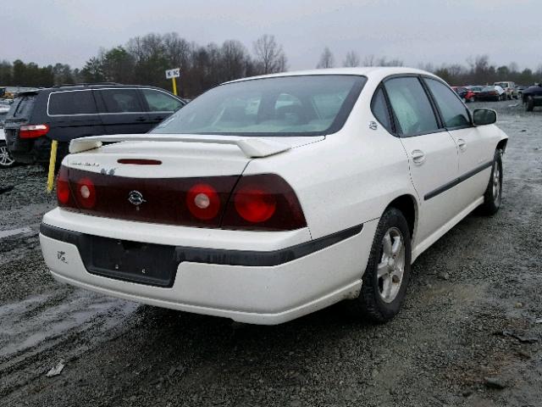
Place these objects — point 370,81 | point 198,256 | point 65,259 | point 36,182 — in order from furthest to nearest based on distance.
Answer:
point 36,182 → point 370,81 → point 65,259 → point 198,256

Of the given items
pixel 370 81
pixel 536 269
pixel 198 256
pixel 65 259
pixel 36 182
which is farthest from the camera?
pixel 36 182

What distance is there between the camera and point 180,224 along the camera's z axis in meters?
2.33

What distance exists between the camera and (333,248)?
7.70 ft

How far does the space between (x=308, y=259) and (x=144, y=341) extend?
1247 mm

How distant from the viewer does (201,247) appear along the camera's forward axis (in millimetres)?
2197

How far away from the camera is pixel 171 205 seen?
2.33 metres

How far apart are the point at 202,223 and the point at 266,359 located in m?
0.86

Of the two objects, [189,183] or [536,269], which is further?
[536,269]

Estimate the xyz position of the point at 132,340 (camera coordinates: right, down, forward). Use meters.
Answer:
(-0.80, 0.79, 2.91)

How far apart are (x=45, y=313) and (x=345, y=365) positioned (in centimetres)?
201

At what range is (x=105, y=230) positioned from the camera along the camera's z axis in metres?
2.49

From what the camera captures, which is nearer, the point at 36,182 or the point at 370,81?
the point at 370,81

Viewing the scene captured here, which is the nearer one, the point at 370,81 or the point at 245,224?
the point at 245,224

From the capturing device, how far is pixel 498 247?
4281mm

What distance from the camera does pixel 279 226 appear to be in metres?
2.18

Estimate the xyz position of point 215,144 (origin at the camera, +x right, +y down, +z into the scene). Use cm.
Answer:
(-26, -28, 236)

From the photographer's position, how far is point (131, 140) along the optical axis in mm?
2789

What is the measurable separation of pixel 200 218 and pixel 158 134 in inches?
40.4

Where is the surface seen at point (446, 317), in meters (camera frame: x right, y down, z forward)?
(1.05, 0.68, 3.01)

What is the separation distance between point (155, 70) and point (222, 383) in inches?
2866

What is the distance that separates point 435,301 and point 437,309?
14 centimetres

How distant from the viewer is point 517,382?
7.61ft
